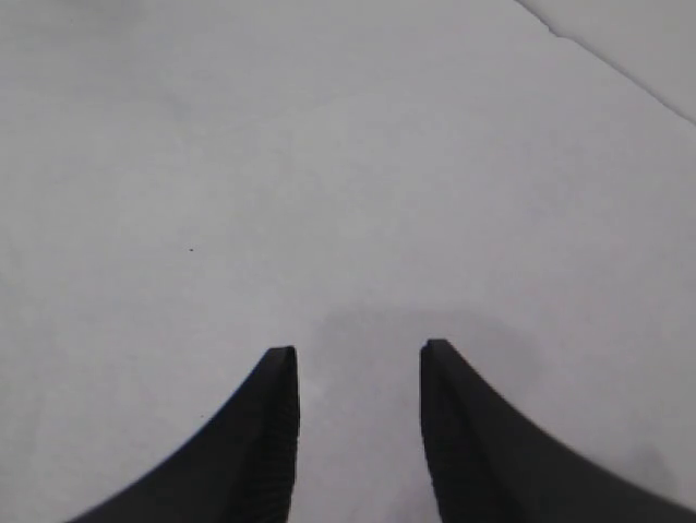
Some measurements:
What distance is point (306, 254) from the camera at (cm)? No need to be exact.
26cm
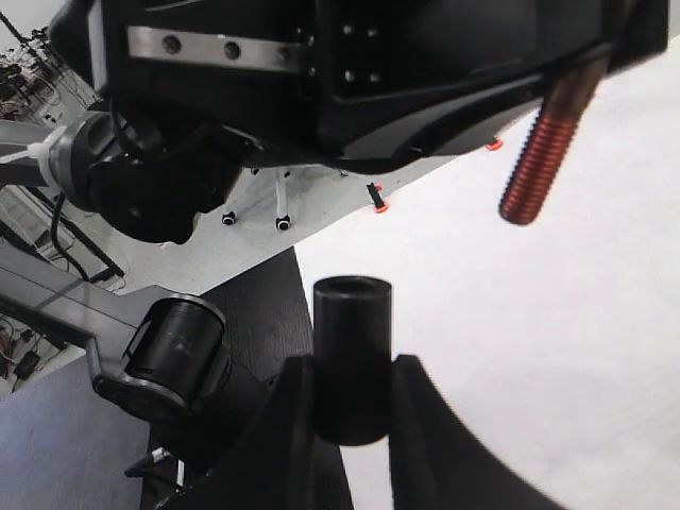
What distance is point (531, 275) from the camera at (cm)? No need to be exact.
50cm
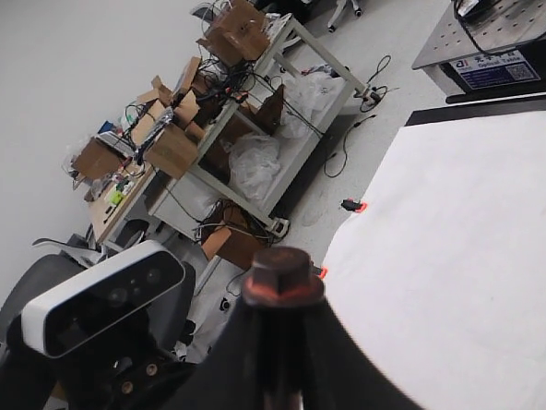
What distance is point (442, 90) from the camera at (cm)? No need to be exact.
76cm
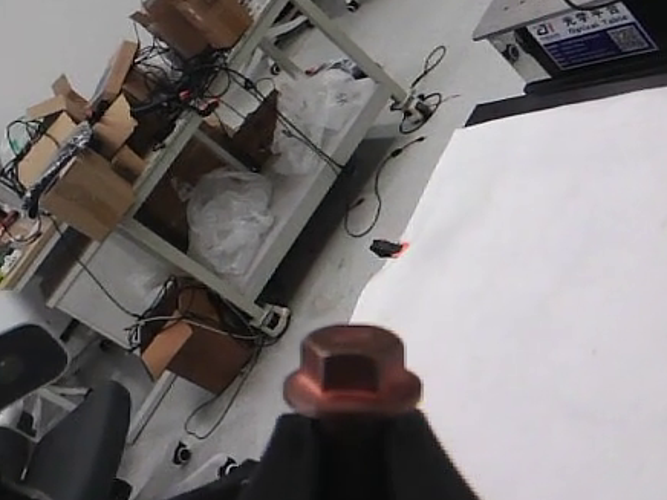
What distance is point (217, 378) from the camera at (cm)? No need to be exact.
239cm
